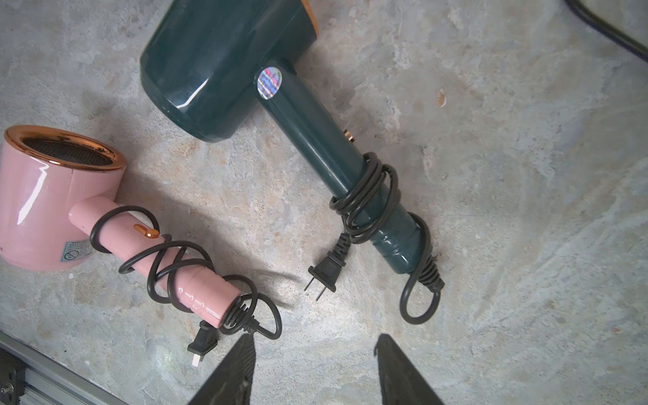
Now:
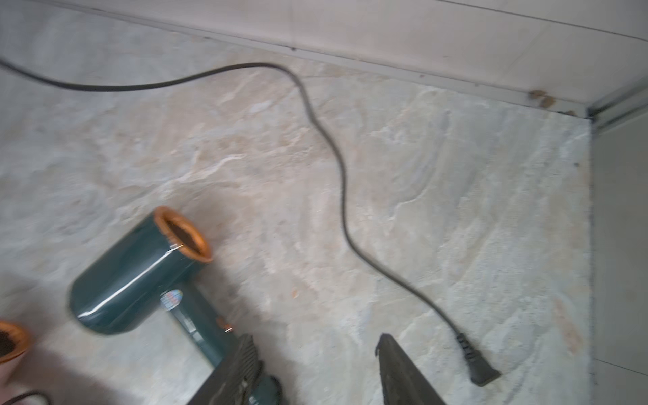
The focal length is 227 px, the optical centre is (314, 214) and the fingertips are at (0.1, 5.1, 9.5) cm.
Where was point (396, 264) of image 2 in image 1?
out of view
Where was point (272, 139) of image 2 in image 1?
out of view
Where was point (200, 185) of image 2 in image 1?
out of view
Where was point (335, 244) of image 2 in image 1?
[532, 5]
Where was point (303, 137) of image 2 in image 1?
out of view
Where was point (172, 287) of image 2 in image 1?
[268, 63]
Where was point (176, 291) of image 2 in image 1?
[274, 69]
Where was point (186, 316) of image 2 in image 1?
[289, 116]
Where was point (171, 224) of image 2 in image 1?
out of view
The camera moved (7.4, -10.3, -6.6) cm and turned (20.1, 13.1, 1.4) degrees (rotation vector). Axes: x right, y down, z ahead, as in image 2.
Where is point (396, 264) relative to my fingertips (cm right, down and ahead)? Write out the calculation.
Match in image 1: out of view, so can't triangulate
Depth by eye ≈ 27.7 cm
Right of the camera ≈ 10.0 cm
Down from the camera ≈ 5.6 cm
Offset = (right, down, depth) - fingertips = (10.0, 5.6, 27.7) - (0.1, 5.1, 9.5) = (9.9, 0.5, 18.2) cm
Between the fingers? no
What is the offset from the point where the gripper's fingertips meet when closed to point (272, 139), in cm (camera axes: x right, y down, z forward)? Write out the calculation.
Match in image 1: out of view, so can't triangulate
Depth by eye ≈ 31.3 cm
Right of the camera ≈ -5.7 cm
Down from the camera ≈ -9.6 cm
Offset = (right, down, depth) - fingertips = (-5.7, -9.6, 31.3) - (0.1, 5.1, 9.5) = (-5.8, -14.7, 21.8) cm
Between the fingers? no
